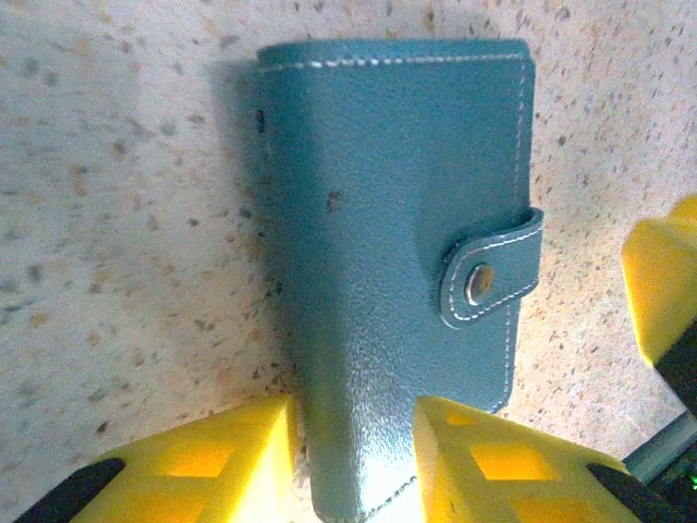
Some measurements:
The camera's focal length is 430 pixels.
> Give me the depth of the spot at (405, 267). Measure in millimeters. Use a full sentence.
The distance between the lens and the spot at (405, 267) is 89 millimeters.
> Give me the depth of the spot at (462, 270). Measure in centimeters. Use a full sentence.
The camera is separated from the spot at (462, 270) by 9.6 centimeters.
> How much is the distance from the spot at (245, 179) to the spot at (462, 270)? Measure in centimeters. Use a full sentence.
The real-world distance between the spot at (245, 179) and the spot at (462, 270) is approximately 5.1 centimeters.
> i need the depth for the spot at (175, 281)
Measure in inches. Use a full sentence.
From the lens, the spot at (175, 281) is about 3.1 inches away.
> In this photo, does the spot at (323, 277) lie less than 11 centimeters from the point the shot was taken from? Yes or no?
Yes.
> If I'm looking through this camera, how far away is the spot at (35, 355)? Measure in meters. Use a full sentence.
From where the picture was taken, the spot at (35, 355) is about 0.070 meters away.
